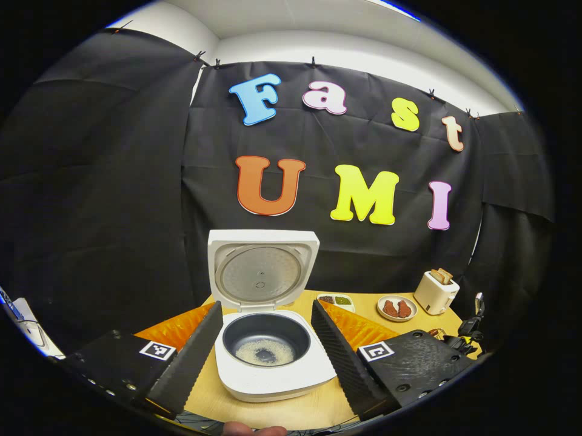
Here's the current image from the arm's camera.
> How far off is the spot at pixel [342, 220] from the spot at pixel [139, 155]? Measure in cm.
93.1
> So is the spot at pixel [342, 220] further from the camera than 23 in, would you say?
Yes.
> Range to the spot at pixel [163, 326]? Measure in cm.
8.2
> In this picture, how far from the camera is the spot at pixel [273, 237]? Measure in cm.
36.4
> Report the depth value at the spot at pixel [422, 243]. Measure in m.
0.840
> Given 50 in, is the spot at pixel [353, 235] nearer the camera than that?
Yes.
